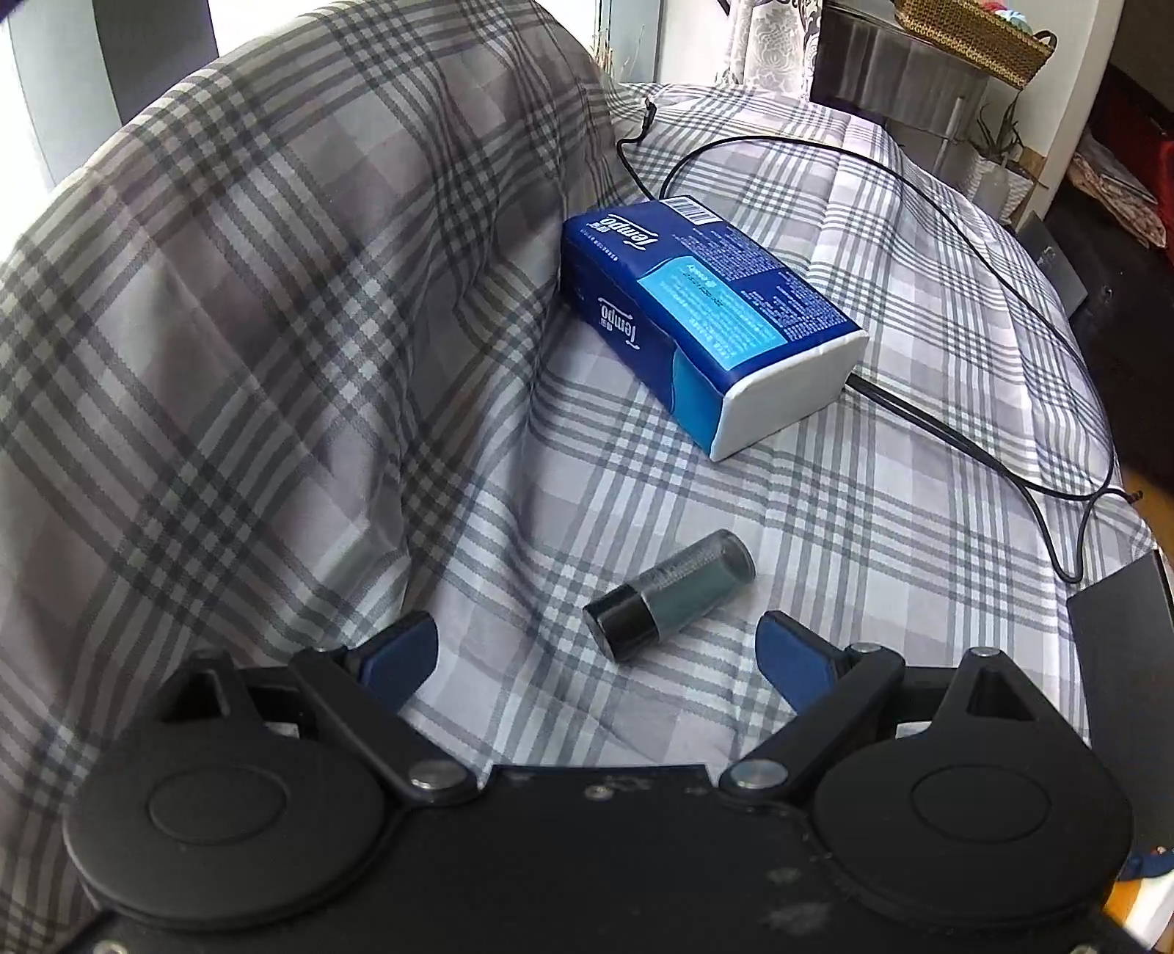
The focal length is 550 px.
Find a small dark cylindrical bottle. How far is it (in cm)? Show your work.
Position in the image: (672, 595)
Endpoints: (595, 640), (748, 552)
Size in the image = sqrt((748 - 595)**2 + (640 - 552)**2) = 177 px
Actual size ~ 7.1 cm
Distance = focal length * actual size / size in the image = 550 * 7.1 / 177 = 22.1 cm
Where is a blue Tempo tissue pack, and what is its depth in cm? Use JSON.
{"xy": [705, 323], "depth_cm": 24.0}
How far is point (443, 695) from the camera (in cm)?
20.6
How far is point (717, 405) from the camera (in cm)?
23.7
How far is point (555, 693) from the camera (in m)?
0.202
